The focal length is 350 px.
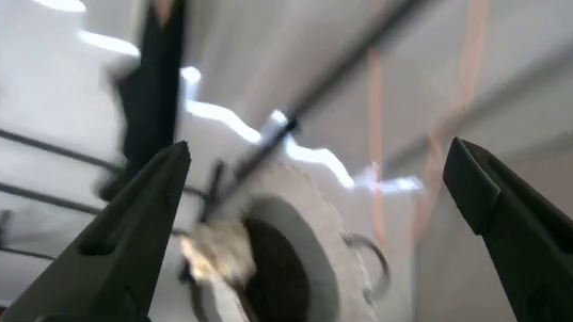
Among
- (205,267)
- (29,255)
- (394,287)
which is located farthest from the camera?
(394,287)

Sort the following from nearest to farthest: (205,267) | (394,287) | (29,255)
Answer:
(205,267) < (29,255) < (394,287)

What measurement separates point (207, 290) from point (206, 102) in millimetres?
648

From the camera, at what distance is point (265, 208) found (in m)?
0.968

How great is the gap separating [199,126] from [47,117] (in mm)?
435

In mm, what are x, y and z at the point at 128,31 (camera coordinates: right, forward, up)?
(-465, 1015, 382)

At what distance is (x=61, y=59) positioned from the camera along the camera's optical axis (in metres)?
1.061

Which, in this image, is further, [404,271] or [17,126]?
[404,271]

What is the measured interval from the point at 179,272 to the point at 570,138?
4.274ft

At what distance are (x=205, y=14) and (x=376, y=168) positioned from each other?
934 millimetres

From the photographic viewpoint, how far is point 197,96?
117.5 centimetres

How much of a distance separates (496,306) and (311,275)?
62.8 cm

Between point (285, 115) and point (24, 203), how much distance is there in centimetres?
78.9

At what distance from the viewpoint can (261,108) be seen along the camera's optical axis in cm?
115.7

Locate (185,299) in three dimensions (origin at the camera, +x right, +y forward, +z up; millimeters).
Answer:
(-300, 1024, -408)

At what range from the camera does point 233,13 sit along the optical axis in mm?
832

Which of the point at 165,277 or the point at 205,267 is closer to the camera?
the point at 205,267

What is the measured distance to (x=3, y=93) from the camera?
0.978 m

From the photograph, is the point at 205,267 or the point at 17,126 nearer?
the point at 205,267

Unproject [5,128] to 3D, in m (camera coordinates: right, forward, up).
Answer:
(-0.779, 0.958, 0.091)

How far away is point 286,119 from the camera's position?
47.14 inches

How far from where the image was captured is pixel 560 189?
105.8cm

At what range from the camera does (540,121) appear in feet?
3.437
